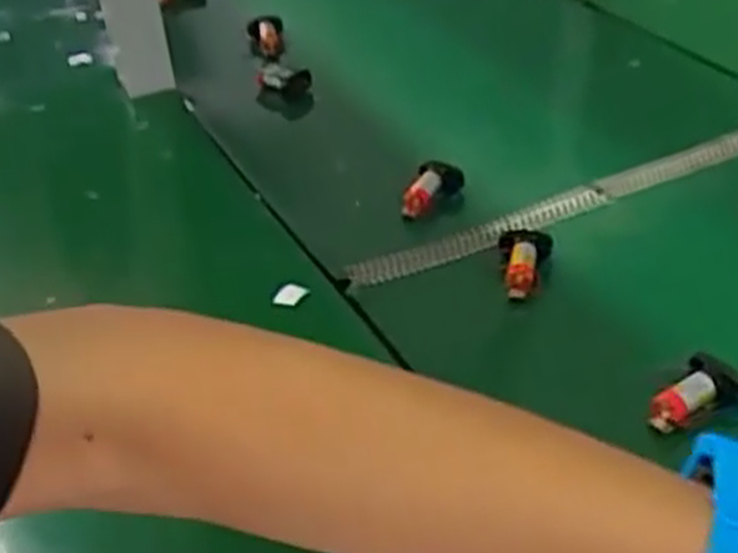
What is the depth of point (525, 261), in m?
0.596
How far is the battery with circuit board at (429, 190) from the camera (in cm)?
68.0
